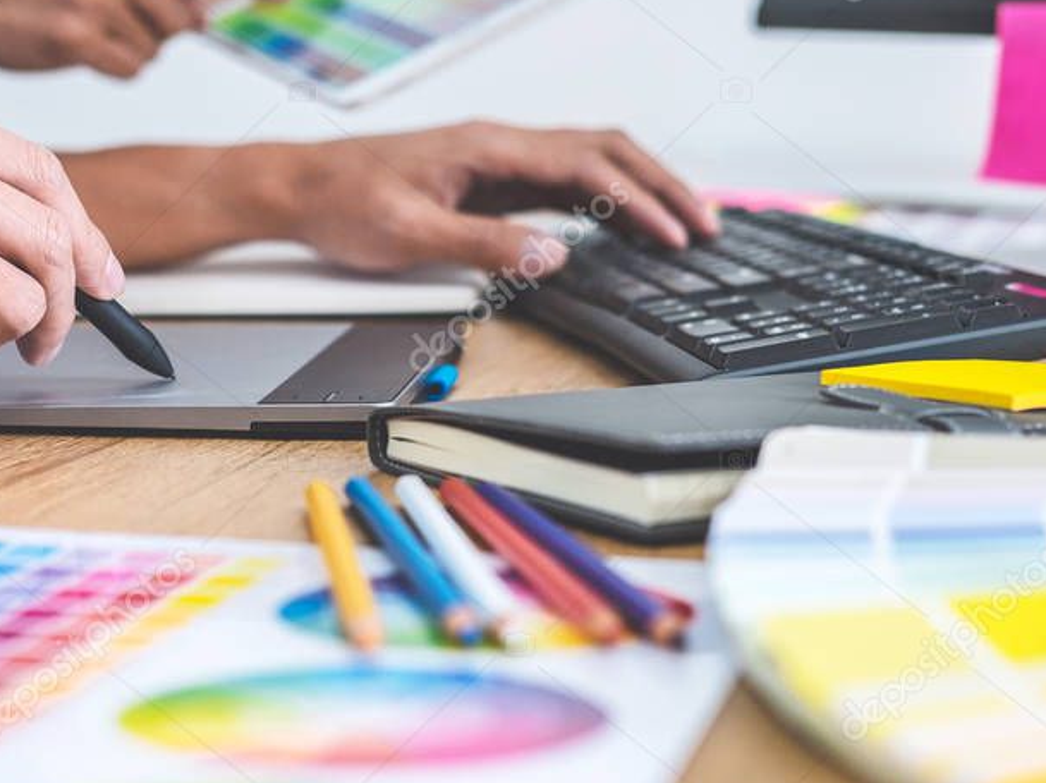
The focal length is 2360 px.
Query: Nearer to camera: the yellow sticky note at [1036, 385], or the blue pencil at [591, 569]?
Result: For the yellow sticky note at [1036, 385] versus the blue pencil at [591, 569], closer to the camera is the blue pencil.
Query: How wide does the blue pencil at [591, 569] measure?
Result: The physical width of the blue pencil at [591, 569] comes out to 7mm.
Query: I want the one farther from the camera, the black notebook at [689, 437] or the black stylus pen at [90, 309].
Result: Of the two, the black notebook at [689, 437] and the black stylus pen at [90, 309], the farther is the black stylus pen.
